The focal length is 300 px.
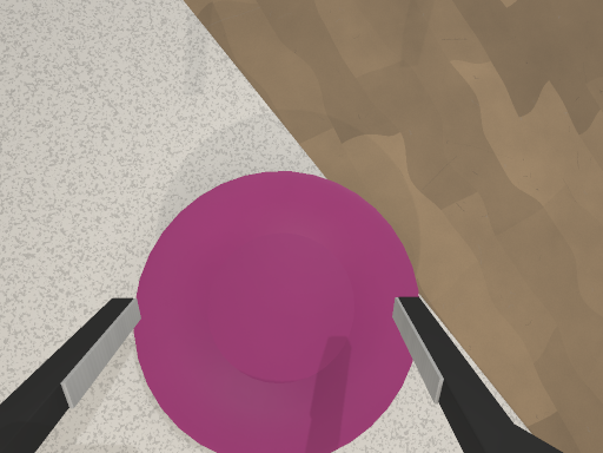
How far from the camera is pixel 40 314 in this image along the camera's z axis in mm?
154

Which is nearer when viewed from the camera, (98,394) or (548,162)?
(98,394)

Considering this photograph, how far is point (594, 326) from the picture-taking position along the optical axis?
7.34 inches

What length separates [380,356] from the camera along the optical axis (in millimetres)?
157

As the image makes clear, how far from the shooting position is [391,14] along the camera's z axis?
19.5 cm

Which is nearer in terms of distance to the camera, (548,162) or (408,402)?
(408,402)

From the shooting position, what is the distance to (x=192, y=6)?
18.1 centimetres

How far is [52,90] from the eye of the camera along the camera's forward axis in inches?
6.56

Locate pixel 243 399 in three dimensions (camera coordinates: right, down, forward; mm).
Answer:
(-30, 87, 151)

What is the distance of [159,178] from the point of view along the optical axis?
0.168 m

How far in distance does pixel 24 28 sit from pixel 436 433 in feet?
1.070

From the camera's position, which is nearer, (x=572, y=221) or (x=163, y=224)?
(x=163, y=224)

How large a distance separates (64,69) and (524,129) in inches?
11.17

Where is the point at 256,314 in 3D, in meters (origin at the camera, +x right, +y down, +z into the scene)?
(-0.025, 0.047, 0.161)

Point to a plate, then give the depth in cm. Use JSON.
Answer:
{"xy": [275, 315], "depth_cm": 16.2}

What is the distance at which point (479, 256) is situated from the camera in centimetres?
18.3

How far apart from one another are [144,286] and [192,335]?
35 mm
